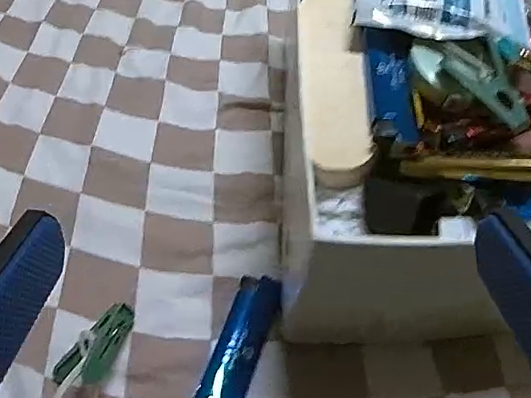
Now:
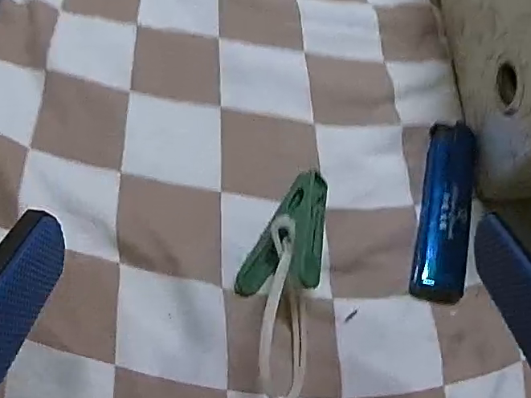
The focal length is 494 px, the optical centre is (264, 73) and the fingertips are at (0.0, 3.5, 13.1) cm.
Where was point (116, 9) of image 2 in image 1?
[11, 161]
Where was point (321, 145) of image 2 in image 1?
[141, 284]
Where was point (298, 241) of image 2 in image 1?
[92, 351]
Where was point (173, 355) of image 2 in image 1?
out of view
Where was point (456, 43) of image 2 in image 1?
[284, 208]
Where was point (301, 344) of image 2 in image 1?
out of view
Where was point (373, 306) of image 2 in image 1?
out of view
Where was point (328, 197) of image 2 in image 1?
[135, 324]
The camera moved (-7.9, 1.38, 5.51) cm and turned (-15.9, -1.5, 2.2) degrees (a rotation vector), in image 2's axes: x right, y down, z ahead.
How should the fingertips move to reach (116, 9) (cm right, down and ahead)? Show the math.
Match in image 1: (11, 161)
Lens distortion: too large to triangulate
Depth by eye: about 23.3 cm
Right of the camera: about -7.3 cm
Down from the camera: about -3.1 cm
Offset = (right, down, depth) - fingertips = (-7.3, -3.1, 23.3) - (0.0, 3.5, 13.1) = (-7.3, -6.6, 10.2) cm
Would the fingertips close on that exact spot? no
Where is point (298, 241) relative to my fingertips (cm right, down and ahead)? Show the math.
Match in image 1: (92, 351)
Lens distortion: too large to triangulate
Depth by eye: about 16.0 cm
Right of the camera: about 1.1 cm
Down from the camera: about 5.7 cm
Offset = (right, down, depth) - fingertips = (1.1, 5.7, 16.0) - (0.0, 3.5, 13.1) = (1.1, 2.2, 2.9) cm
Would the fingertips close on that exact spot? no
